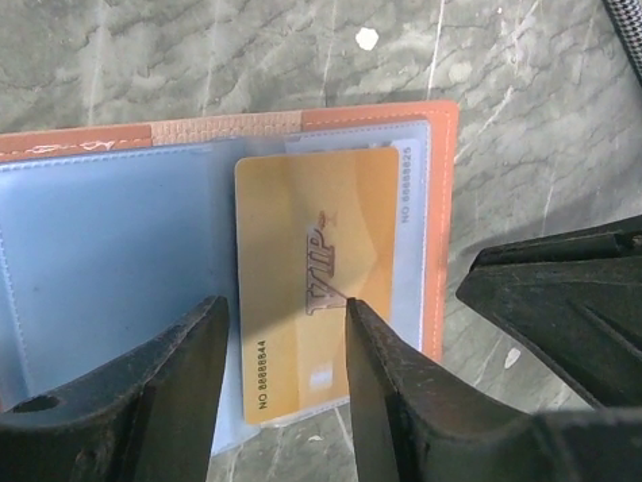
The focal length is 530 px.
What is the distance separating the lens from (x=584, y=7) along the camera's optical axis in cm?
20.3

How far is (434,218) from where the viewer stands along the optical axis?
0.631 feet

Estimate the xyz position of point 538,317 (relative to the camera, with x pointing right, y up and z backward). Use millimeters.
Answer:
(69, -25, -170)

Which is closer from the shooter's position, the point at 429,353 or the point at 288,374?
the point at 288,374

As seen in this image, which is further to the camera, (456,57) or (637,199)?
(637,199)

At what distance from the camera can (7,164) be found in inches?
4.67

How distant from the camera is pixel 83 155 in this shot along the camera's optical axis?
0.413 ft

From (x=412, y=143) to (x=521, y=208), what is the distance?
0.071m

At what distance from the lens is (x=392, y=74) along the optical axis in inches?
6.65

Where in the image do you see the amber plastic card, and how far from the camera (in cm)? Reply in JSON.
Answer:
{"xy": [315, 257], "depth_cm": 16.1}

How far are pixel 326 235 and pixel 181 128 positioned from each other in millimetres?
52

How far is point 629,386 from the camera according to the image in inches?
6.42

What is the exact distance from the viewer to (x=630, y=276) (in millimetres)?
149

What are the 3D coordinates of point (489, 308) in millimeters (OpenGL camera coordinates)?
(56, -23, -178)

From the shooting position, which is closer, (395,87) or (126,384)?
(126,384)

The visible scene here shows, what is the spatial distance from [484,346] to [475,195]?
0.232 feet

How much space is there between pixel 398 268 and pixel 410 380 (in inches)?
3.69

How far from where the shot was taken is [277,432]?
0.188m
